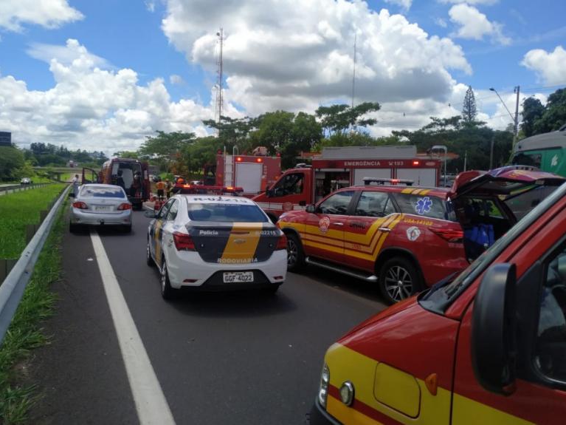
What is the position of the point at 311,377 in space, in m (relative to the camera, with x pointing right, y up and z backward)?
(0.25, -1.44, -3.94)

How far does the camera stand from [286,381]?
383 cm

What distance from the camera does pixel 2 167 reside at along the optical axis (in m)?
77.3

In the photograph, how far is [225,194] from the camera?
12155 millimetres

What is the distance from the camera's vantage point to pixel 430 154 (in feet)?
40.5

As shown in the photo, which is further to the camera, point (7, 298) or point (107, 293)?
point (107, 293)

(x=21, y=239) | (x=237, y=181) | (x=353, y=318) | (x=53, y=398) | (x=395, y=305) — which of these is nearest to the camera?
(x=395, y=305)

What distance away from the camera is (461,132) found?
59613 millimetres

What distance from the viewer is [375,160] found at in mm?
11814

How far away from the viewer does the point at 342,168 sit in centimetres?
1213

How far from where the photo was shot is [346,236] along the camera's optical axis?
23.2ft

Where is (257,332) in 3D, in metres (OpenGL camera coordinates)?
(-0.29, -1.34, -5.03)

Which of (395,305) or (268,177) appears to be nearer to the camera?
(395,305)

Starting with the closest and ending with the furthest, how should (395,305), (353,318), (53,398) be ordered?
(395,305), (53,398), (353,318)

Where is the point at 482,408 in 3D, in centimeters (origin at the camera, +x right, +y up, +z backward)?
(66, -65, -150)

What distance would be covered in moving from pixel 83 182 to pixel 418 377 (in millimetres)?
30276

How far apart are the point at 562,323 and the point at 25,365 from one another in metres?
4.19

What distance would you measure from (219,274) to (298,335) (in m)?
1.37

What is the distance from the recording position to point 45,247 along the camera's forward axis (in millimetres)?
9668

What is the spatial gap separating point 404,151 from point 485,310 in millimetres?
11228

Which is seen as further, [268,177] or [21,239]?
[268,177]

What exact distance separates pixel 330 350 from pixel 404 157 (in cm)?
1035

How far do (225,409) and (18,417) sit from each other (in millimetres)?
1423
